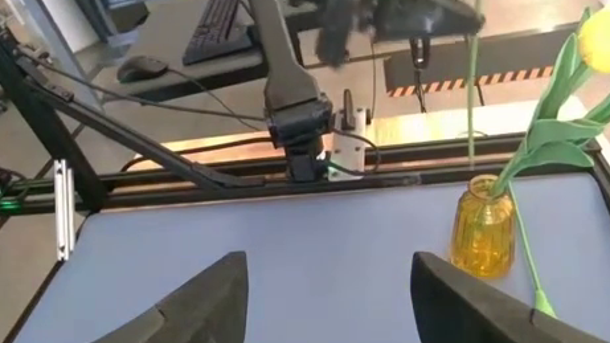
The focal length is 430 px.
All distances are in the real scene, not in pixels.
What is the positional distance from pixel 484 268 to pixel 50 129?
0.600 m

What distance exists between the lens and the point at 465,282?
0.281 ft

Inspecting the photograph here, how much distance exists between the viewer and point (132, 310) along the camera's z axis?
0.521m

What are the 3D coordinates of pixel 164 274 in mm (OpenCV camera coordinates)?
(-187, 137, 558)

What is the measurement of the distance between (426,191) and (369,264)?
5.68 inches

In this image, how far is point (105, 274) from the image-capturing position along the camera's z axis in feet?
1.907

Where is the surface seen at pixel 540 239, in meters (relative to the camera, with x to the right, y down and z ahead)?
(0.263, 0.076, 0.483)

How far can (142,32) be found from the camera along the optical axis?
3.756 feet

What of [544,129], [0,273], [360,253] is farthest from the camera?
[0,273]

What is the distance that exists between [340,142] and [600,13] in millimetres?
431

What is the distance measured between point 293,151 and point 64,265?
1.241ft

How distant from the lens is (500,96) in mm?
2232

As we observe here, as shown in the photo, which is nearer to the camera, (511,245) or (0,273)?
(511,245)

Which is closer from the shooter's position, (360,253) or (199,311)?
(199,311)

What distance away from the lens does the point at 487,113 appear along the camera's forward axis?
2.275ft

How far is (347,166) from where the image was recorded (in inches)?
24.65

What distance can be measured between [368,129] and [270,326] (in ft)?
1.222

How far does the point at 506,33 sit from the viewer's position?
2.735m

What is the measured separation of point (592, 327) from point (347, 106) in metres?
0.451

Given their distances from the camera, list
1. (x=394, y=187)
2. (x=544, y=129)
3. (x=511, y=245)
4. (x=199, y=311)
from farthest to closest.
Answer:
(x=394, y=187), (x=511, y=245), (x=544, y=129), (x=199, y=311)

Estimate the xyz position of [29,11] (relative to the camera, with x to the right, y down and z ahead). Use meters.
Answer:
(-1.441, -0.835, 2.251)

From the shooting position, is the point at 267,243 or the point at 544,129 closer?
the point at 544,129

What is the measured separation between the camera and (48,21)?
2.309 meters
